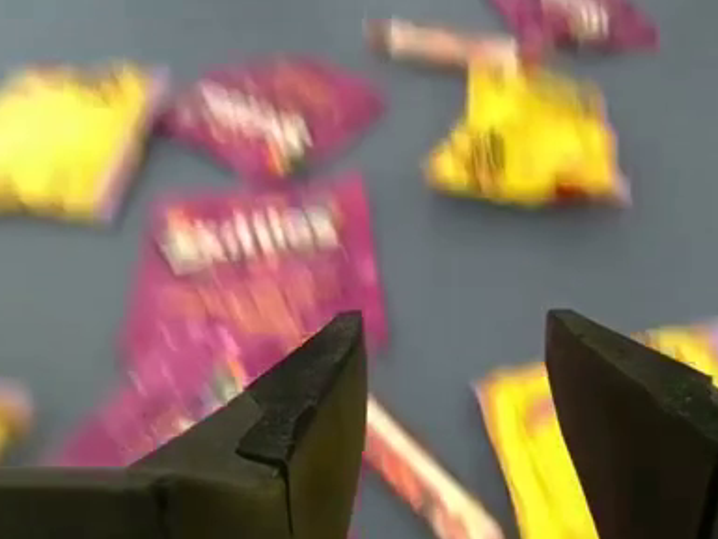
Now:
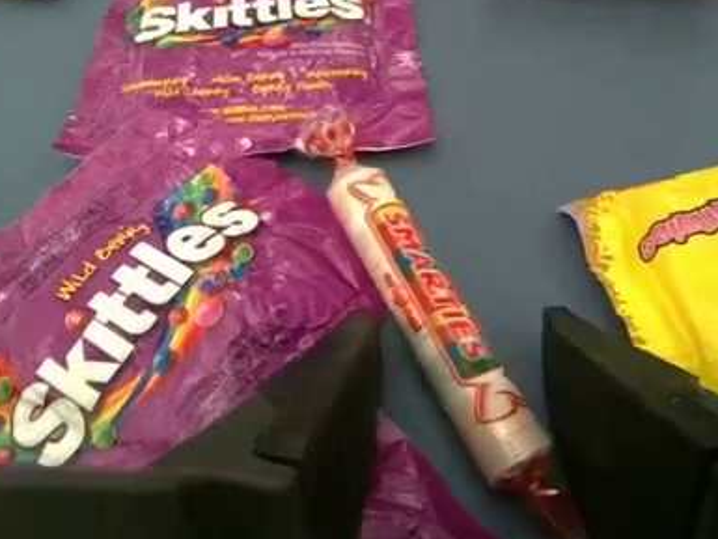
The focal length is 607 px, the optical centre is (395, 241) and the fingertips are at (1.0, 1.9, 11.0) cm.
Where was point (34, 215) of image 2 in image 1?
[108, 404]
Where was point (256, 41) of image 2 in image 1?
[257, 260]
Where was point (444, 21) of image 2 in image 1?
[397, 236]
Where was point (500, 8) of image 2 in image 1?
[436, 226]
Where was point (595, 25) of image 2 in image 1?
[504, 239]
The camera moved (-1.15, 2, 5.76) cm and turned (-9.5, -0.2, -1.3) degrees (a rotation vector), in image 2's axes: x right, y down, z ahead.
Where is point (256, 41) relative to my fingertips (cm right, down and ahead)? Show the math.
Same point in image 1: (257, 260)
Lens distortion: small
With the camera's turn undone = (257, 260) rotated by (9.5, 0.2, 1.3) degrees = (259, 156)
Parallax in y = 156 - 41 = 115 px
Pixels from centre = 156 - 241 = -85 px
Depth = (focal length * move down - pixels from centre * move ahead) / parallax = (607 * 2 - (-85) * 5.76) / 115 = (1214 - (-489.6)) / 115 = 1703.6 / 115 = 14.8 cm
Right of the camera = (x - centre x) * depth / focal length = (256 - 395) * 14.8 / 607 = -3.4 cm
Down from the camera = (y - centre y) * depth / focal length = (41 - 241) * 14.8 / 607 = -4.9 cm
From the fingertips = (right, down, depth) - fingertips = (-3.4, -4.9, 14.8) - (1.0, 1.9, 11.0) = (-4.4, -6.8, 3.8) cm
Would closing now pinch that exact spot? no
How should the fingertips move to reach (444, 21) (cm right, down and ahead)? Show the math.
Same point in image 1: (397, 236)
Lens distortion: small
With the camera's turn undone = (397, 236) rotated by (9.5, 0.2, 1.3) degrees = (400, 134)
Parallax in y = 134 - 21 = 113 px
Pixels from centre = 134 - 241 = -107 px
Depth = (focal length * move down - pixels from centre * move ahead) / parallax = (607 * 2 - (-107) * 5.76) / 113 = (1214 - (-616.32)) / 113 = 1830.32 / 113 = 16.2 cm
Right of the camera = (x - centre x) * depth / focal length = (444 - 395) * 16.2 / 607 = 1.3 cm
Down from the camera = (y - centre y) * depth / focal length = (21 - 241) * 16.2 / 607 = -5.9 cm
From the fingertips = (right, down, depth) - fingertips = (1.3, -5.9, 16.2) - (1.0, 1.9, 11.0) = (0.3, -7.8, 5.2) cm
Would closing now pinch that exact spot? no
